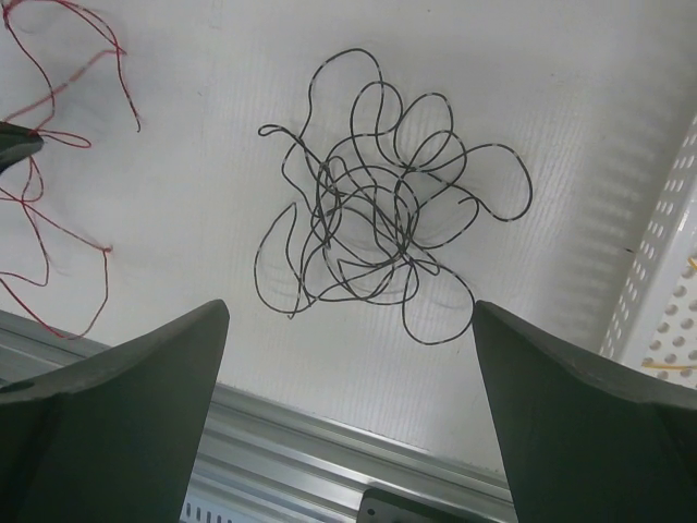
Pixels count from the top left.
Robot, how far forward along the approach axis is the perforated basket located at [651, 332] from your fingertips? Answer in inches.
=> Projected onto the approach axis, the distance from the fingertips to the perforated basket located at [651, 332] comes to 1.0 inches.
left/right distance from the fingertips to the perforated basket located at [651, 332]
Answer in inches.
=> Taken left-right from the claw, the perforated basket located at [651, 332] is located 6.0 inches to the right.
